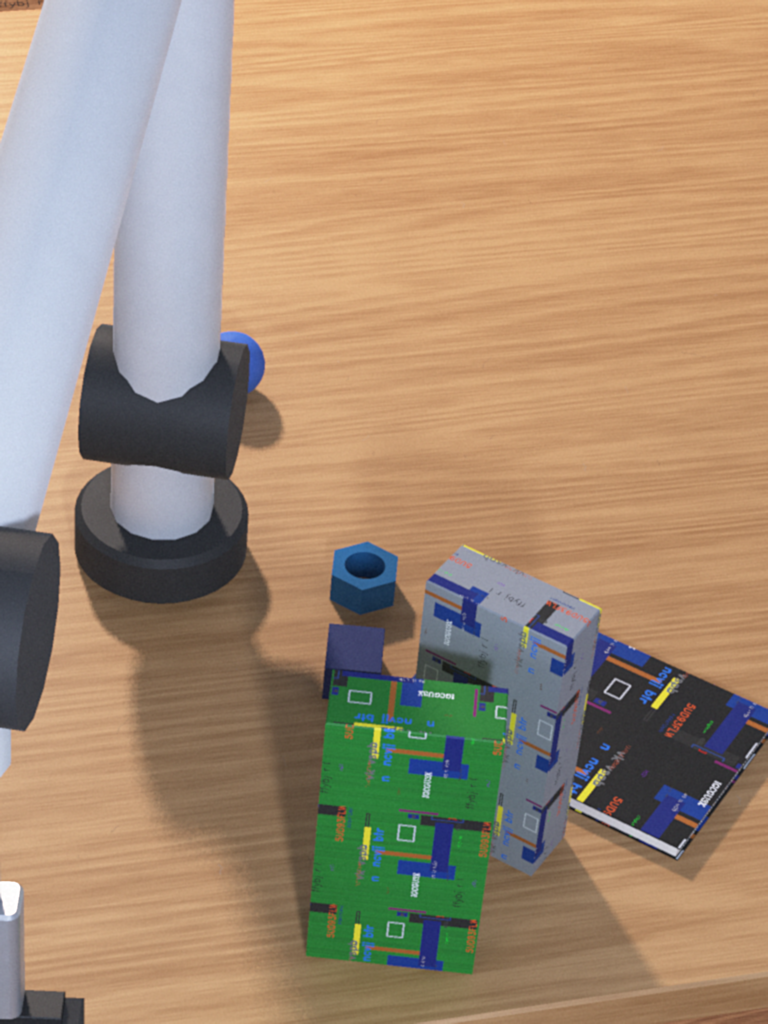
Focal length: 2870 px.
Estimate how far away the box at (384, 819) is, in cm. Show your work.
Actual span ≈ 8.7 cm
Edges: (318, 812), (492, 831)
Span in pixels = √((492 - 318)² + (831 - 812)²) = 175 px
Depth = focal length × actual span / span in pixels = 2870 × 8.7 / 175 = 142.7 cm
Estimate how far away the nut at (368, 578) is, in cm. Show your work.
Actual span ≈ 3.7 cm
Edges: (332, 574), (395, 581)
Span in pixels = √((395 - 332)² + (581 - 574)²) = 63 px
Depth = focal length × actual span / span in pixels = 2870 × 3.7 / 63 = 168.6 cm
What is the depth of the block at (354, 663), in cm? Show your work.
Actual span ≈ 3.3 cm
Edges: (325, 660), (381, 666)
Span in pixels = √((381 - 325)² + (666 - 660)²) = 56 px
Depth = focal length × actual span / span in pixels = 2870 × 3.3 / 56 = 169.1 cm
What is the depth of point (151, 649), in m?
1.677
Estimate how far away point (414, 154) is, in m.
2.098
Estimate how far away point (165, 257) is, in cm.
156.4
